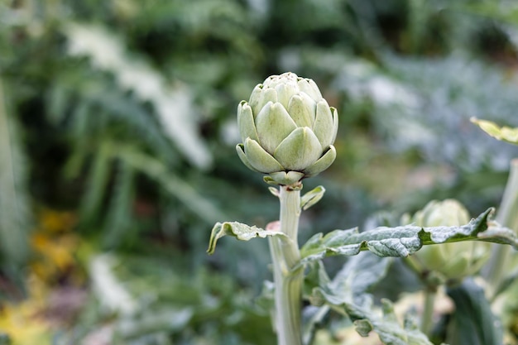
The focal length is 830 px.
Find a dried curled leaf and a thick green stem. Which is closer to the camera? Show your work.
Dried curled leaf: pixel (238, 232), depth ≈ 73.8 cm
Thick green stem: pixel (428, 310), depth ≈ 95.7 cm
Comparison: 73.8 < 95.7
Closer: dried curled leaf
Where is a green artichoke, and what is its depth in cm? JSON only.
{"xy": [287, 129], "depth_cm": 73.3}
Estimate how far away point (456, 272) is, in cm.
90.2
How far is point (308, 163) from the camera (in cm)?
74.8
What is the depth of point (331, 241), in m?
0.805
